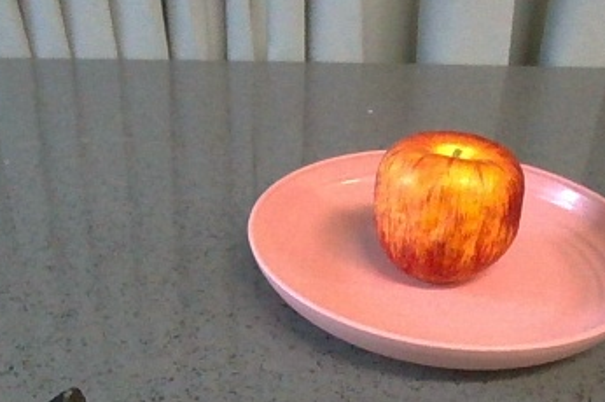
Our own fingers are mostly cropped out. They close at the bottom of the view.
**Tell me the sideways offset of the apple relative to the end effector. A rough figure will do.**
5 centimetres right

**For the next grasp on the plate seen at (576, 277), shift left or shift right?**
right

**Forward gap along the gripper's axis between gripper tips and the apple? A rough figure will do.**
about 19 centimetres

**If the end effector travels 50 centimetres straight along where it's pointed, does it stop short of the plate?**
no

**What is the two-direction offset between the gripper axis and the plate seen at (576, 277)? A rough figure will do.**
12 centimetres right; 11 centimetres down

